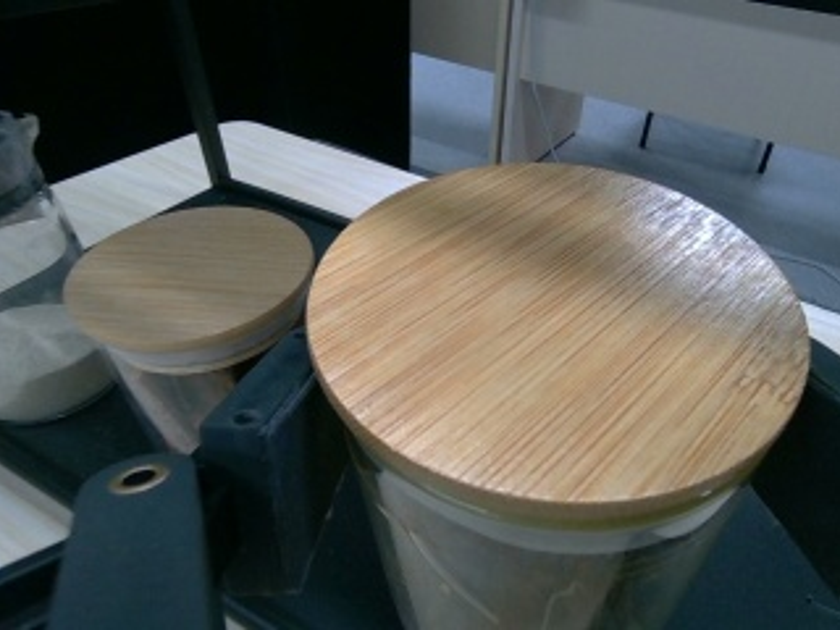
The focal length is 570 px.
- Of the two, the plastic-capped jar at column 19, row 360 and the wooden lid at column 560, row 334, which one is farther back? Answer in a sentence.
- Of the plastic-capped jar at column 19, row 360 and the wooden lid at column 560, row 334, the one with the larger depth is the plastic-capped jar.
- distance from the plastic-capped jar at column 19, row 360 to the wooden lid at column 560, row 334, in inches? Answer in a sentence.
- The distance separating the plastic-capped jar at column 19, row 360 and the wooden lid at column 560, row 334 is roughly 8.9 in.
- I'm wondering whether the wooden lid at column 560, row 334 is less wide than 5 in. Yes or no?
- Yes
